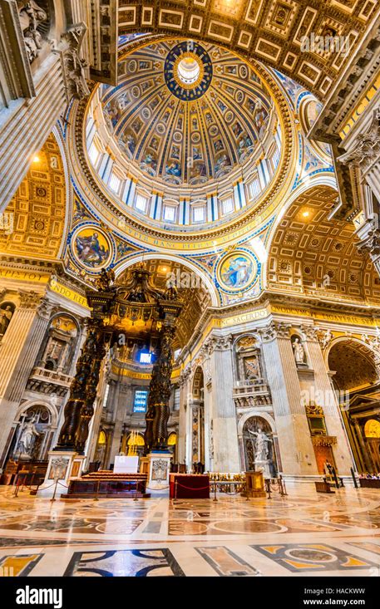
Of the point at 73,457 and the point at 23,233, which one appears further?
the point at 23,233

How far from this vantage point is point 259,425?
1470 centimetres

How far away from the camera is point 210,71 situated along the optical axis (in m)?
21.6

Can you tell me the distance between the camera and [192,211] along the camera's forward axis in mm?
22848

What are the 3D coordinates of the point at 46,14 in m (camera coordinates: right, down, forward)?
(-2.71, -5.51, 5.20)

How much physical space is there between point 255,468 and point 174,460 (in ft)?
43.8

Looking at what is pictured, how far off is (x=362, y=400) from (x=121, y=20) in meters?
21.0

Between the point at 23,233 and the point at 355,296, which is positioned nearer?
the point at 23,233

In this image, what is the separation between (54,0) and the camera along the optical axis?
16.8 ft

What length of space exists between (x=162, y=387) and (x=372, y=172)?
28.0ft

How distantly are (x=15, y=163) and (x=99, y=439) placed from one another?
80.2 feet

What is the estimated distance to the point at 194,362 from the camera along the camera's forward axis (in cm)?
2219

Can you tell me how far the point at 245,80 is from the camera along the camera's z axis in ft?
65.1

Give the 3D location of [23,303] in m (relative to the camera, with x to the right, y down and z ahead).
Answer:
(-8.21, -0.05, 13.68)

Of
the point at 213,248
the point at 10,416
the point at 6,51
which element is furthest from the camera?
the point at 213,248

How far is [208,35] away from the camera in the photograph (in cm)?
966

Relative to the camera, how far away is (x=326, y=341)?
16180 mm

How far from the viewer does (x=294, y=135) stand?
14.9 m

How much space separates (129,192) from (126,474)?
1870cm

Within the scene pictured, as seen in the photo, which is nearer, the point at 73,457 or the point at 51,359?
the point at 73,457

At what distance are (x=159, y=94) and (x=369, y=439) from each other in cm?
2927

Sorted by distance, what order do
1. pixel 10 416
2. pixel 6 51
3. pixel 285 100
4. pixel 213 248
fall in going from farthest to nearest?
1. pixel 213 248
2. pixel 285 100
3. pixel 10 416
4. pixel 6 51

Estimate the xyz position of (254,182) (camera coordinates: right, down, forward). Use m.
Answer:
(4.81, -9.07, 20.41)
